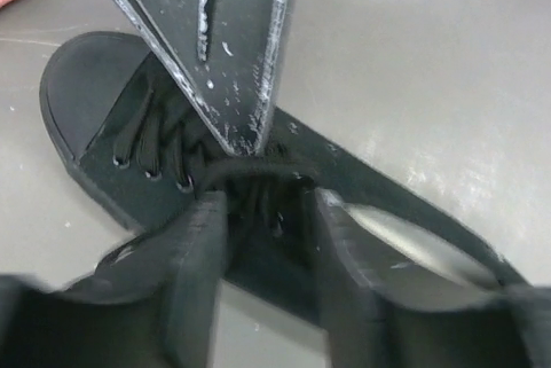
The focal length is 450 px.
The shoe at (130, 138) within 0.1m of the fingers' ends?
yes
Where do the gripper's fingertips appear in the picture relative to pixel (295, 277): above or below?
above
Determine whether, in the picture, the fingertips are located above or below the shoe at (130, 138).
below
